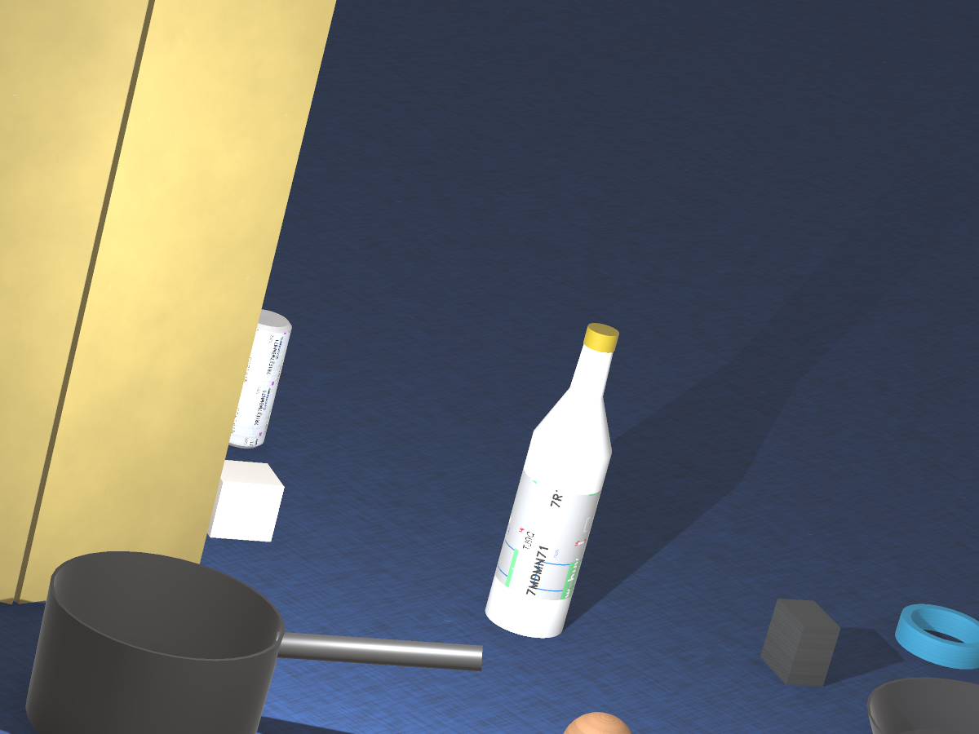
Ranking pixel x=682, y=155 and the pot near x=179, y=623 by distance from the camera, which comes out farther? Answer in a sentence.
In this photo, of pixel x=682, y=155 and the pot near x=179, y=623, the more distant one is pixel x=682, y=155.
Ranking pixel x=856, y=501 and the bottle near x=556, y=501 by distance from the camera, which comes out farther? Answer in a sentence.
In this photo, of pixel x=856, y=501 and the bottle near x=556, y=501, the more distant one is pixel x=856, y=501.
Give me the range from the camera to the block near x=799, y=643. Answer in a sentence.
From the lens, the block near x=799, y=643 is about 12.1 ft away.
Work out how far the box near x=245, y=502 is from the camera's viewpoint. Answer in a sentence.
The image puts the box near x=245, y=502 at a depth of 12.1 ft.
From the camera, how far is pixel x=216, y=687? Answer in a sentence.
Seen from the camera, pixel x=216, y=687 lies at a depth of 10.4 ft.
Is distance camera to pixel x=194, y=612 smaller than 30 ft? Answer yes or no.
Yes.
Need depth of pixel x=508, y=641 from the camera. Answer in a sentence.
The z-distance from the camera to pixel x=508, y=641 is 11.9 ft.
